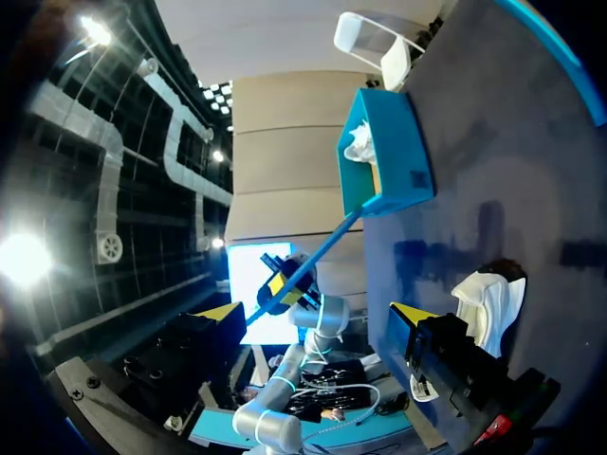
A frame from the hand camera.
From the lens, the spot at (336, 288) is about 214.0 centimetres away.
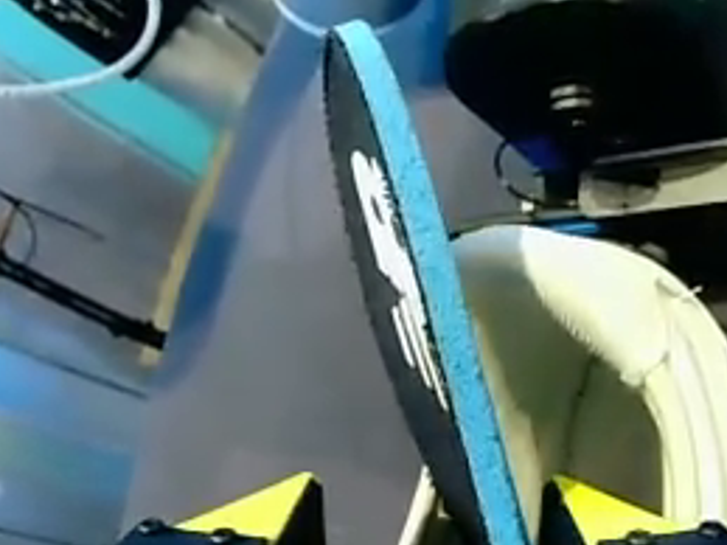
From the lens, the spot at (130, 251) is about 231.9 centimetres away.
